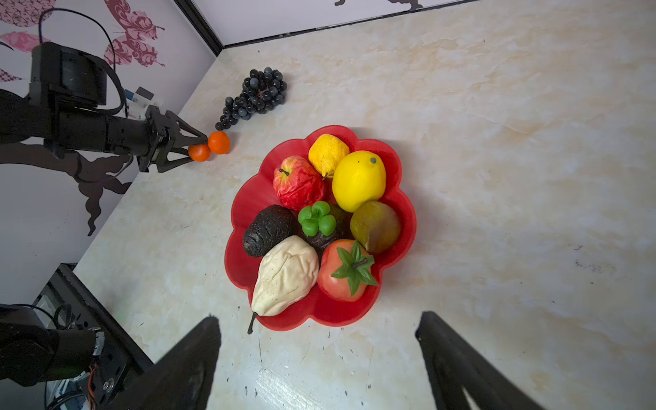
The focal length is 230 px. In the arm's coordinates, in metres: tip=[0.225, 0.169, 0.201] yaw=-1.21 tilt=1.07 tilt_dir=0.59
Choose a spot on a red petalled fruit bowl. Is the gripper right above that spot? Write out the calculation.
Red petalled fruit bowl: at (336, 313)
Where the gripper would land: (389, 344)
Offset right in the picture: about -0.043 m
Offset up in the picture: about 0.024 m
Picture right, in the arm's axes = (cos(yaw), sin(yaw)) = (cos(-1.21), sin(-1.21)) = (0.353, -0.936)
Picture up, in the arm's axes = (-sin(yaw), cos(yaw)) = (0.936, 0.353)
Move = offset right * picture right + offset up * picture up = -0.043 * (0.353, -0.936) + 0.024 * (0.936, 0.353) = (0.007, 0.049) m
Target = tip + move = (0.225, 0.169) + (0.007, 0.049) = (0.232, 0.218) m
Distance to move = sqrt(0.007^2 + 0.049^2) = 0.049 m
Lined up (within 0.02 m)? 0.049 >= 0.02, so no
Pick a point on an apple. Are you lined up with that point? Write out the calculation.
Apple: at (299, 187)
Where the gripper would land: (389, 344)
Offset right in the picture: about -0.082 m
Offset up in the picture: about 0.163 m
Picture right, in the arm's axes = (cos(yaw), sin(yaw)) = (cos(-1.21), sin(-1.21)) = (0.353, -0.936)
Picture up, in the arm's axes = (-sin(yaw), cos(yaw)) = (0.936, 0.353)
Move = offset right * picture right + offset up * picture up = -0.082 * (0.353, -0.936) + 0.163 * (0.936, 0.353) = (0.124, 0.134) m
Target = tip + move = (0.225, 0.169) + (0.124, 0.134) = (0.349, 0.303) m
Distance to move = sqrt(0.124^2 + 0.134^2) = 0.183 m
Lined up (within 0.02 m)? 0.183 >= 0.02, so no
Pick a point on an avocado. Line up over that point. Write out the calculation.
Avocado: at (274, 225)
Where the gripper would land: (389, 344)
Offset right in the picture: about -0.116 m
Offset up in the picture: about 0.118 m
Picture right, in the arm's axes = (cos(yaw), sin(yaw)) = (cos(-1.21), sin(-1.21)) = (0.353, -0.936)
Picture up, in the arm's axes = (-sin(yaw), cos(yaw)) = (0.936, 0.353)
Move = offset right * picture right + offset up * picture up = -0.116 * (0.353, -0.936) + 0.118 * (0.936, 0.353) = (0.070, 0.150) m
Target = tip + move = (0.225, 0.169) + (0.070, 0.150) = (0.295, 0.319) m
Distance to move = sqrt(0.070^2 + 0.150^2) = 0.166 m
Lined up to begin with (within 0.02 m)? 0.166 >= 0.02, so no
